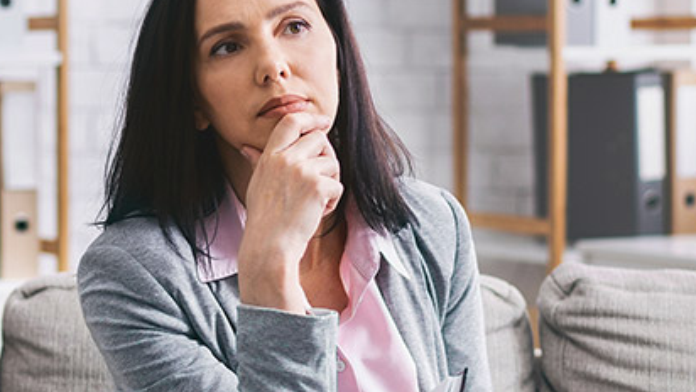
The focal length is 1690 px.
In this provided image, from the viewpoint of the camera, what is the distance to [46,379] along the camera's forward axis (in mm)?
2134

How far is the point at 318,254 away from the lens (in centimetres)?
200

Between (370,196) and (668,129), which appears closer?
(370,196)

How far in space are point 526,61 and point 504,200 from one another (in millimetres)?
327

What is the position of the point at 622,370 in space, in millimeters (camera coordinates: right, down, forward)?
(360, 230, 2223)

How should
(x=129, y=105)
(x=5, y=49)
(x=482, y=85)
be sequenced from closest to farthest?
(x=129, y=105) → (x=5, y=49) → (x=482, y=85)

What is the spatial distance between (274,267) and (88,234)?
1866 millimetres

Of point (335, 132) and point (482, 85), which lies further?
point (482, 85)

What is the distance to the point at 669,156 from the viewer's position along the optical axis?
3.65 metres

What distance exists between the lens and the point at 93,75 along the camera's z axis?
3.53 meters

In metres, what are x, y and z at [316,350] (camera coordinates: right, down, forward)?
(-0.03, 0.15, 1.69)

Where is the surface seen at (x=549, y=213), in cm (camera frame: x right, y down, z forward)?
(42, 4, 355)

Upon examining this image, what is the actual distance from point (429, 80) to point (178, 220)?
79.3 inches

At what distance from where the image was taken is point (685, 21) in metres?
3.77

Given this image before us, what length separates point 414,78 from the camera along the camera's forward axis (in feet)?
12.6

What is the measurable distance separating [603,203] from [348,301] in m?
1.79

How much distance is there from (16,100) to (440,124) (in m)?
1.01

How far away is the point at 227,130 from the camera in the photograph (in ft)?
6.45

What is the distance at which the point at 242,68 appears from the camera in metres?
1.95

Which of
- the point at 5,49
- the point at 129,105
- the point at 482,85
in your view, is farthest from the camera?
the point at 482,85

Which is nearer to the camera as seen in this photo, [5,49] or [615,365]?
[615,365]

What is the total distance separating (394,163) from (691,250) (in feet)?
4.41

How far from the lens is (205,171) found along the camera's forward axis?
6.52 ft
